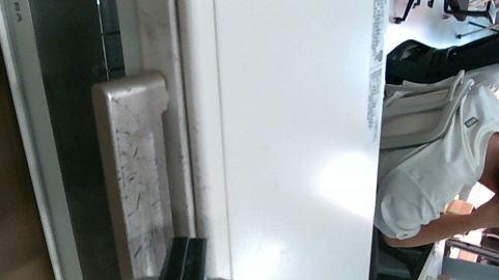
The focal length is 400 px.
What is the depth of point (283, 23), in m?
0.188
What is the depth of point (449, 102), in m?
1.197
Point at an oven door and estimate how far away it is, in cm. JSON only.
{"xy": [60, 128], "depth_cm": 25.4}
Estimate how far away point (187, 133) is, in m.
0.160
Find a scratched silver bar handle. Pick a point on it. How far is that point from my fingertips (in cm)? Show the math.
Where the fingertips would meet: pixel (194, 254), depth ~ 15.5 cm
Scratched silver bar handle: pixel (135, 179), depth ~ 15.5 cm
Ahead = object depth - fingertip depth = 15.5 - 15.5 = 0.0 cm
Right of the fingertips ~ -2.3 cm
Down from the fingertips ~ -2.9 cm
Straight-line distance = sqrt(ahead**2 + right**2 + down**2) = sqrt(0.0**2 + (-2.3)**2 + (-2.9)**2) = 3.7 cm
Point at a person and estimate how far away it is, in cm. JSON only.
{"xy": [443, 158], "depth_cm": 106.9}
